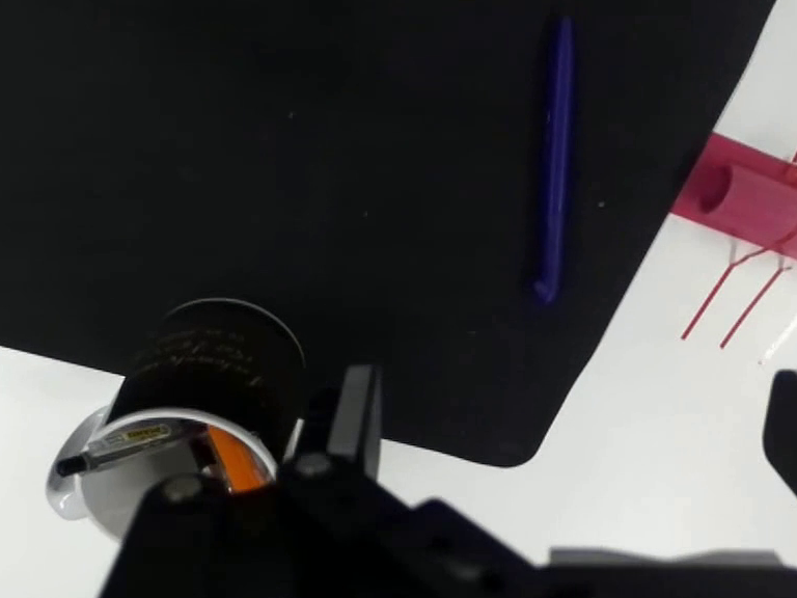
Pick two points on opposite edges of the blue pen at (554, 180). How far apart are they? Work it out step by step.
Real span ≈ 14.2 cm
Endpoints: (546, 303), (565, 17)
Span in pixels = √((565 - 546)² + (303 - 17)²) = 287 px
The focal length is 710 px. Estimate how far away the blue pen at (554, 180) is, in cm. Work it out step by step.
Distance = focal length · real span / span in pixels = 710 · 14.2 / 287 = 35.1 cm
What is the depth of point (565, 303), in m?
0.385
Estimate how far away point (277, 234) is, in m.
0.359
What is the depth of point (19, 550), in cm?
45.9
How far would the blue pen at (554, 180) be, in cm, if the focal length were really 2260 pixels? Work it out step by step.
Distance = focal length · real span / span in pixels = 2260 · 14.2 / 287 = 111.8 cm
